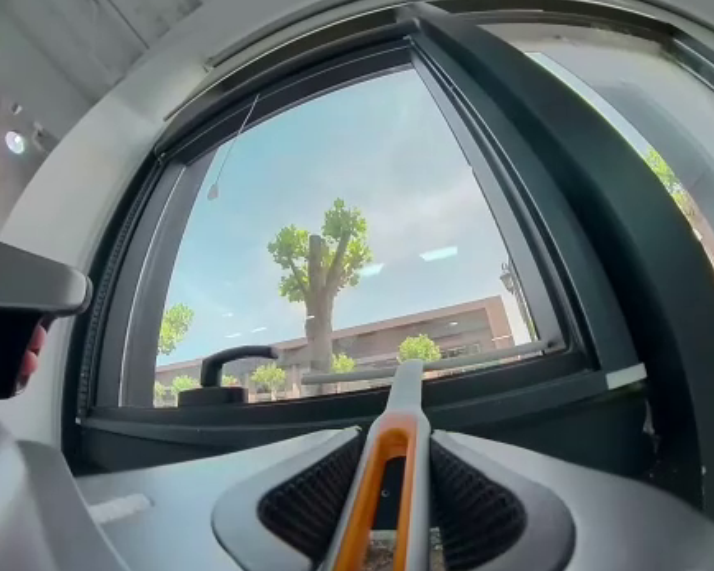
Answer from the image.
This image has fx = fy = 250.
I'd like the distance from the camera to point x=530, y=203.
I'd say 184 mm.
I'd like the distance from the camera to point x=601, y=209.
I'd say 131 mm.
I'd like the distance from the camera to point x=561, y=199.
I'd say 162 mm.
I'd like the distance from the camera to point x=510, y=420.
I'd say 123 mm.
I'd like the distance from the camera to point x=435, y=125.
I'd say 384 mm.
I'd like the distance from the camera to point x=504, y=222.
I'd say 239 mm.
